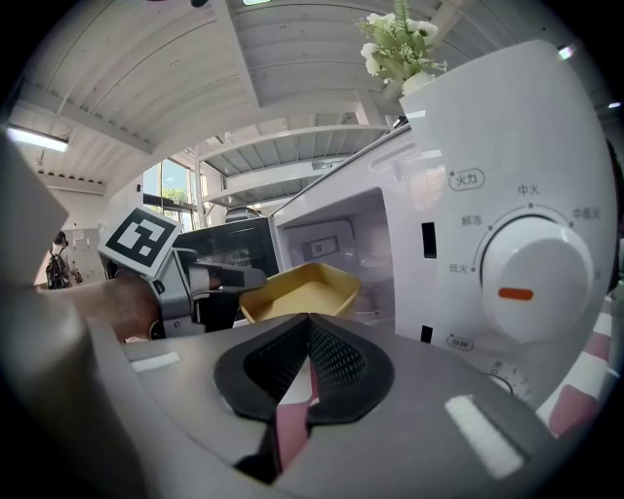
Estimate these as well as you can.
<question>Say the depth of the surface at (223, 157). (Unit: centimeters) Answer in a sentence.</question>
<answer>From where the picture was taken, the surface at (223, 157) is about 119.5 cm away.</answer>
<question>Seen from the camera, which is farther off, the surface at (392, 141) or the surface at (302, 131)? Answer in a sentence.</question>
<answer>Of the surface at (392, 141) and the surface at (302, 131), the camera is farther from the surface at (302, 131).</answer>
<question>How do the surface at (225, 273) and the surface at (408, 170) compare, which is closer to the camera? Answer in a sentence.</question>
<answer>Between the surface at (225, 273) and the surface at (408, 170), the one that comes first in depth is the surface at (408, 170).</answer>
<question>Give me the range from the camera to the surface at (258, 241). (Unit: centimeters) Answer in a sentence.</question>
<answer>Looking through the camera, the surface at (258, 241) is about 33.8 cm away.</answer>
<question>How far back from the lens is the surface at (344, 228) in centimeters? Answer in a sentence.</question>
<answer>The camera is separated from the surface at (344, 228) by 45.6 cm.</answer>
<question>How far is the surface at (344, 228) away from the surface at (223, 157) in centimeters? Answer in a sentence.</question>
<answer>In the real scene, the surface at (344, 228) and the surface at (223, 157) are separated by 146.3 cm, point to point.</answer>
